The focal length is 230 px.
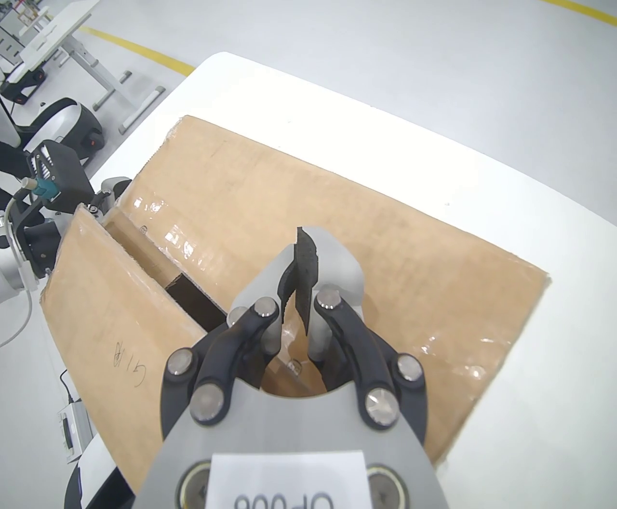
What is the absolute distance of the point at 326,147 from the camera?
363mm

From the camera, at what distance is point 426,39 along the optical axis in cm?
115.3

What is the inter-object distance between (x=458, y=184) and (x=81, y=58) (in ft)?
7.223

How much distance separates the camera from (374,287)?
12.1 cm

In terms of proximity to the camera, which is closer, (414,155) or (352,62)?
(414,155)

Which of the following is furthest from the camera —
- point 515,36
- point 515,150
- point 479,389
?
point 515,36

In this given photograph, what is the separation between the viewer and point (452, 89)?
1.020 m

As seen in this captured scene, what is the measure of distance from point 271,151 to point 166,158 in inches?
4.22

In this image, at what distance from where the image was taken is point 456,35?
3.630ft

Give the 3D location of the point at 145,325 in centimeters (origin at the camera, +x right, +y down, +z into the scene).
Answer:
(-10.3, 5.2, 15.0)

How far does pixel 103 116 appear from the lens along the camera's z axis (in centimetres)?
183.8

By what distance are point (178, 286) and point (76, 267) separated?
114 mm

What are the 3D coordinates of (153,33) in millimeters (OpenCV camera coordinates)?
(-1484, -2150, 2137)

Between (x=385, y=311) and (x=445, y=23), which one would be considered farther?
(x=445, y=23)

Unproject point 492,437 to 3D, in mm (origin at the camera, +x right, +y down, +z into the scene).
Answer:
(184, 183, 200)

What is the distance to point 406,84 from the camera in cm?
110.0

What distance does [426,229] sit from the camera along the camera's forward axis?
124mm

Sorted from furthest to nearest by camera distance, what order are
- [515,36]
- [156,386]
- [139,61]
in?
[139,61]
[515,36]
[156,386]

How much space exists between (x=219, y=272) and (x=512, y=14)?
6.432 feet

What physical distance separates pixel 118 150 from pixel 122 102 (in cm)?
190.7

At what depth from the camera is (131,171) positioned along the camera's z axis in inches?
19.72

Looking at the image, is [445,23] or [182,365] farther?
[445,23]

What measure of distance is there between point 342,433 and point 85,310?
8.61 inches
